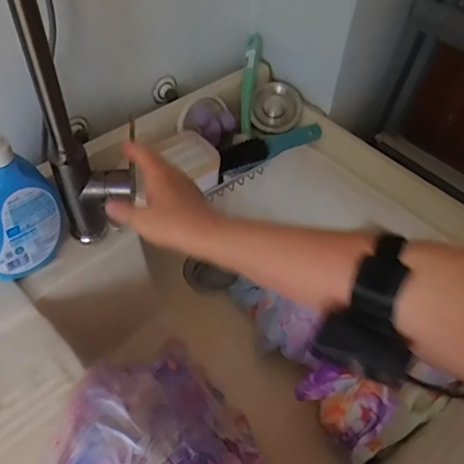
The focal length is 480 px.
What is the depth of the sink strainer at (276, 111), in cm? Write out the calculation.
Edge pixels: (276, 81), (276, 133)
Physical size ≈ 8.0 cm
Apparent size = 133 - 81 = 52 px
Distance from the camera = focal length * physical size / apparent size = 480 * 8.0 / 52 = 73.8 cm
